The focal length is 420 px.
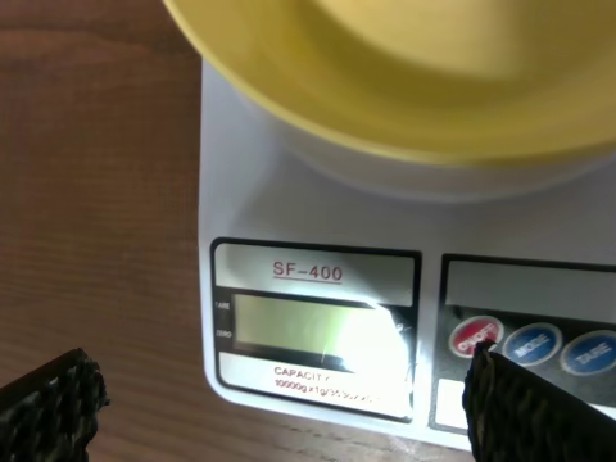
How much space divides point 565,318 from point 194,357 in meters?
0.13

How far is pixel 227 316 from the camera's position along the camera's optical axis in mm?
142

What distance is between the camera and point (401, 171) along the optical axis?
0.356 feet

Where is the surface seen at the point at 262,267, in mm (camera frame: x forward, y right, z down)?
(135, -15, 12)

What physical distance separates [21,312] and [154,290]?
0.08 metres

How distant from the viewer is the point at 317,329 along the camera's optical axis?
0.439ft

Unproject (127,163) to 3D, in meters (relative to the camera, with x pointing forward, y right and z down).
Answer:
(0.171, -0.076, -0.028)

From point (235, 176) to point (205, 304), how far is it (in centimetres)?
4.6

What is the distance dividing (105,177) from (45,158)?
0.04 metres

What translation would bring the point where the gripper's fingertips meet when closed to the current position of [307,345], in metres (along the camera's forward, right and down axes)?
(0.041, 0.006, 0.003)

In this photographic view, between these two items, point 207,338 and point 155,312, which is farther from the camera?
point 155,312

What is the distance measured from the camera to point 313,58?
114mm

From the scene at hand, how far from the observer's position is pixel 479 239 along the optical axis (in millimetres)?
117

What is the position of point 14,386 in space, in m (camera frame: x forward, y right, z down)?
(0.072, -0.054, 0.028)

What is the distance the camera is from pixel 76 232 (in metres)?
0.18

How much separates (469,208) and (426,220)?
0.01 meters

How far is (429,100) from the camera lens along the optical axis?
0.11m

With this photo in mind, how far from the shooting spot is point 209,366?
148 millimetres

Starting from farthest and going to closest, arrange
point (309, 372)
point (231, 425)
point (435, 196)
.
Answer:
point (231, 425)
point (309, 372)
point (435, 196)

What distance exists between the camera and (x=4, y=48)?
18.6cm

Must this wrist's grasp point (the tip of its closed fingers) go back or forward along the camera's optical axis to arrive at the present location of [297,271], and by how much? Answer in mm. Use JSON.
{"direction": "forward", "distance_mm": 37}

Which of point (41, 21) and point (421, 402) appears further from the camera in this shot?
point (41, 21)

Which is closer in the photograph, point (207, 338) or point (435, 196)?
point (435, 196)

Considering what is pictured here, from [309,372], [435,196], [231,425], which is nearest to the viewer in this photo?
[435,196]

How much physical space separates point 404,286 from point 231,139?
71 mm

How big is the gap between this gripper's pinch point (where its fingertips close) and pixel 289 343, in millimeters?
42

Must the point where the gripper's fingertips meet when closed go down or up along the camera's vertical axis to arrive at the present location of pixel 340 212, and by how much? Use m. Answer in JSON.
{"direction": "up", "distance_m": 0.039}
